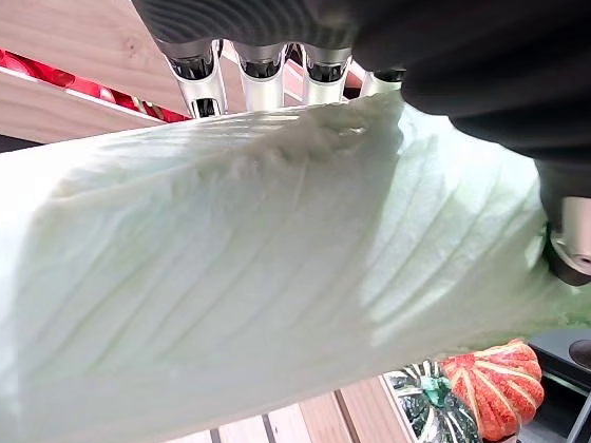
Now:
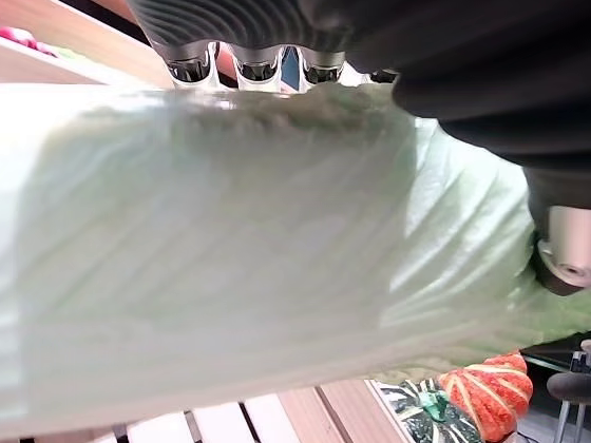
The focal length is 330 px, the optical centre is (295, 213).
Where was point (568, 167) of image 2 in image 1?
on the gripper
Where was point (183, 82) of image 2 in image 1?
on the gripper
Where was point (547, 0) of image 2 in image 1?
on the gripper
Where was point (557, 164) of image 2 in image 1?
on the gripper
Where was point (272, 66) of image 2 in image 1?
on the gripper
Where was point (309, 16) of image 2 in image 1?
on the gripper
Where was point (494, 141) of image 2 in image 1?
on the gripper
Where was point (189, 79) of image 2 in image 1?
on the gripper
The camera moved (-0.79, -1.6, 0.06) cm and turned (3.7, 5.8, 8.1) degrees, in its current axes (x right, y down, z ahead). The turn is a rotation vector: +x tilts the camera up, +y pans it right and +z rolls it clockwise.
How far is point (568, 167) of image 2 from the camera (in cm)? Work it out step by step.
Match in image 1: it moves with the camera, so can't triangulate
Depth ≈ 6.6 cm
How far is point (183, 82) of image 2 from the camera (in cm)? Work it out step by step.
Match in image 1: it moves with the camera, so can't triangulate
Depth ≈ 11.7 cm
